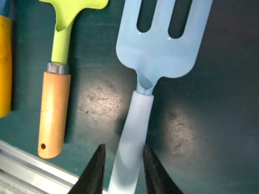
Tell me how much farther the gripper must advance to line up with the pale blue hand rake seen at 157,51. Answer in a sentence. The forward offset of the pale blue hand rake seen at 157,51 from the gripper's fingertips along the approach axis is 0.038 m.
